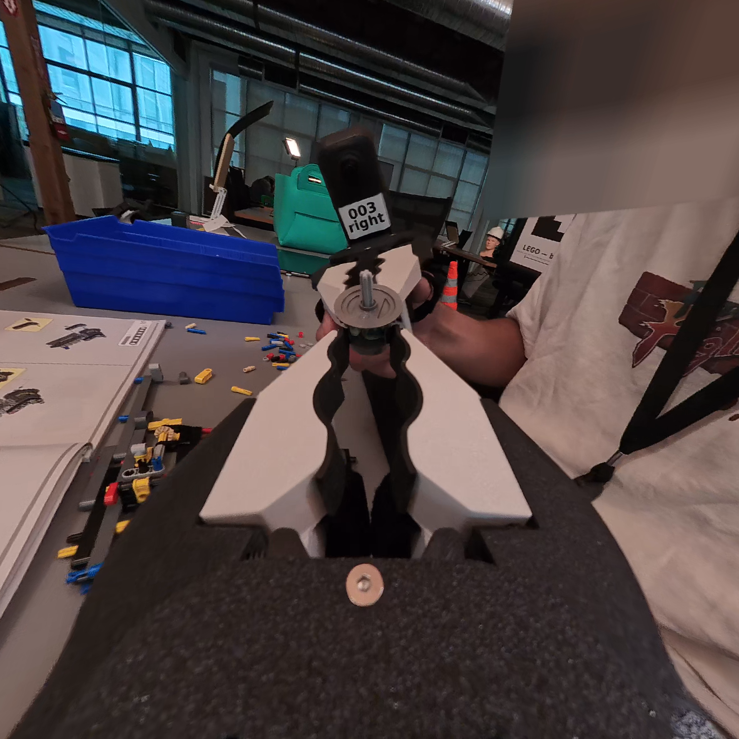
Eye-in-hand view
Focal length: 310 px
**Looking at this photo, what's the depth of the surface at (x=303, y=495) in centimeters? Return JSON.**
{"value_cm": 6.8}

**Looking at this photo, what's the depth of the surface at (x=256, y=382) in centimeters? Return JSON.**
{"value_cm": 36.5}

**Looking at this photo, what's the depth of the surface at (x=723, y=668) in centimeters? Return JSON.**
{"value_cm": 20.0}

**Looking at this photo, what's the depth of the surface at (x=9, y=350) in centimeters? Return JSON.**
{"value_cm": 31.5}

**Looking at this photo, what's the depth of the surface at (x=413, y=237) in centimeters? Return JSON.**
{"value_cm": 24.6}

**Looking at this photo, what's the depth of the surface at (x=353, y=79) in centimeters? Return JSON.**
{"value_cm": 485.4}

